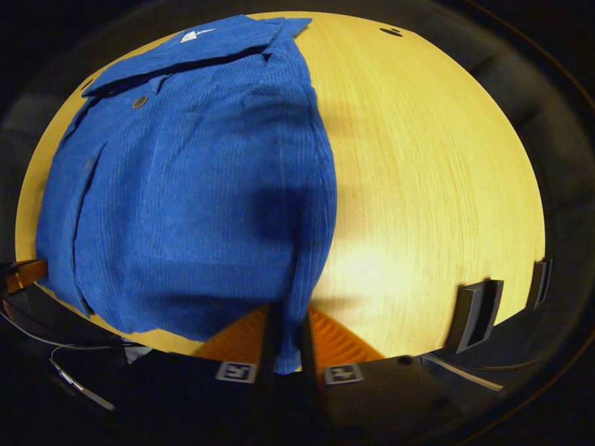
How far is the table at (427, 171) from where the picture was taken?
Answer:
Maybe 6.2 inches.
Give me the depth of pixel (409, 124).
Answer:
I'd say 6.6 inches.
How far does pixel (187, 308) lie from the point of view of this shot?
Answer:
Close to 5.1 inches.
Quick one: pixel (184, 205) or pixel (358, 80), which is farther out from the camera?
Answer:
Looks like pixel (358, 80).
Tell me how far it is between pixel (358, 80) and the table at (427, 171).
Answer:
My estimate is 5.4 inches.
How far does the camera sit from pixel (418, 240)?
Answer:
Depth: 5.9 inches.
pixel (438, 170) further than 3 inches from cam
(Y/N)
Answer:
Y
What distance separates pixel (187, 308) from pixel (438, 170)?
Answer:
Looks like 9.8 inches.
